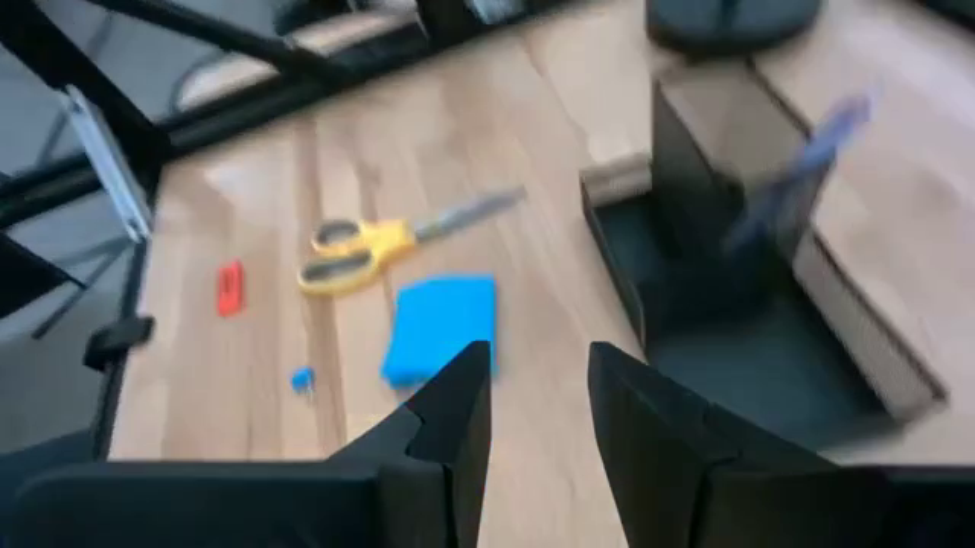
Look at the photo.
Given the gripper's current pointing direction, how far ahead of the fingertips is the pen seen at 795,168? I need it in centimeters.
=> 13.5
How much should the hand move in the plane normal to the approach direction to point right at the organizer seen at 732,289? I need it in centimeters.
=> 13.5 right and 5.5 down
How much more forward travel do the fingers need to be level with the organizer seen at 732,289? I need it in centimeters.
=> 17.7
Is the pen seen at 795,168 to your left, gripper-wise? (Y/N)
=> N
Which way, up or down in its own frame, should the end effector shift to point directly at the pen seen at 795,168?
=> up
